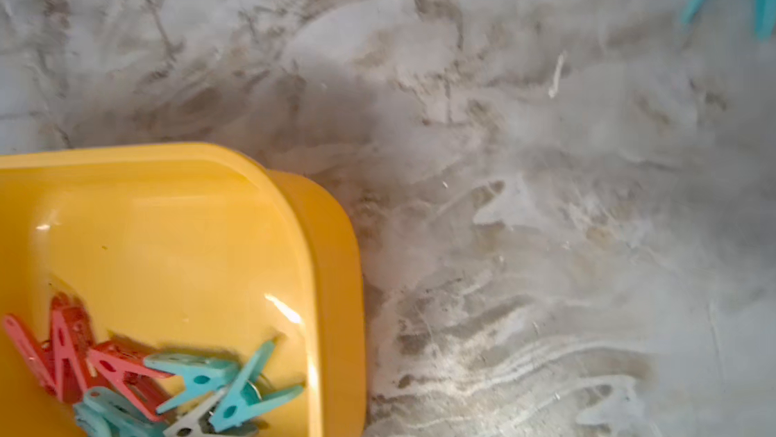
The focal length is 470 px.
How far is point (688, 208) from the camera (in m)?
0.186
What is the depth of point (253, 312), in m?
0.249
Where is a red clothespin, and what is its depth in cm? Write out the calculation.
Location: (118, 359)
Endpoints: (103, 342), (166, 399)
Size in the image = sqrt((166 - 103)**2 + (399 - 342)**2) = 85 px
Real size ~ 4.7 cm
Depth = focal length * real size / size in the image = 470 * 4.7 / 85 = 26.0 cm
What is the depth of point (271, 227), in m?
0.240
